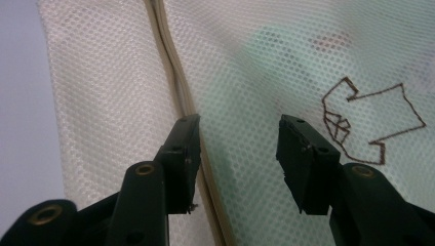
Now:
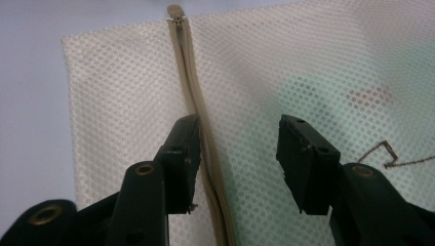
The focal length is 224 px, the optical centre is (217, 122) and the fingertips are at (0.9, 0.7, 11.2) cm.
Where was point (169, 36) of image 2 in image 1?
out of view
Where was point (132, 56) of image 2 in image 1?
[107, 16]
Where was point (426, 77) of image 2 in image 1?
[381, 21]
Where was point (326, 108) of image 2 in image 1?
[291, 52]
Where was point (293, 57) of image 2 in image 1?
[259, 9]
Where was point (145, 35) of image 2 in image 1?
out of view
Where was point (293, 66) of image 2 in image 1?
[259, 17]
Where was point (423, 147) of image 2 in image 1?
[380, 80]
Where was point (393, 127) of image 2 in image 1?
[352, 64]
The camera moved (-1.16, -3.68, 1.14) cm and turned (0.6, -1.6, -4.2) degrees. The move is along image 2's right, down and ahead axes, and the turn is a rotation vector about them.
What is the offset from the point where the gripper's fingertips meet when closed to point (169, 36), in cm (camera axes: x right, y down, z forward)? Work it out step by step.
In image 1: out of view, so can't triangulate
Estimated depth ~ 16.5 cm
Right of the camera = (x - centre x) * depth / focal length = (169 - 217) * 16.5 / 224 = -3.5 cm
Down from the camera = (y - centre y) * depth / focal length = (36 - 122) * 16.5 / 224 = -6.3 cm
Offset = (right, down, depth) - fingertips = (-3.5, -6.3, 16.5) - (0.9, 0.7, 11.2) = (-4.4, -7.0, 5.3) cm
If I closed now, would that point be between the fingertips? no
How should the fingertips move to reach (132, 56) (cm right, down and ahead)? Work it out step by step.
In image 1: (107, 16)
Lens distortion: small
Without the rotation = (107, 16) rotated by (-0.6, 1.6, 4.2) degrees = (123, 13)
Shift in y = 13 - 56 = -43 px
Pixels from centre = 13 - 122 = -109 px
Depth = (focal length * move down - pixels from centre * move ahead) / shift = (224 * (-3.68) - (-109) * 1.14) / (-43) = (-824.32 - (-124.26)) / (-43) = -700.06 / (-43) = 16.3 cm
Right of the camera = (x - centre x) * depth / focal length = (132 - 217) * 16.3 / 224 = -6.2 cm
Down from the camera = (y - centre y) * depth / focal length = (56 - 122) * 16.3 / 224 = -4.8 cm
Offset = (right, down, depth) - fingertips = (-6.2, -4.8, 16.3) - (0.9, 0.7, 11.2) = (-7.1, -5.5, 5.1) cm
If I closed now, would that point be between the fingertips? no
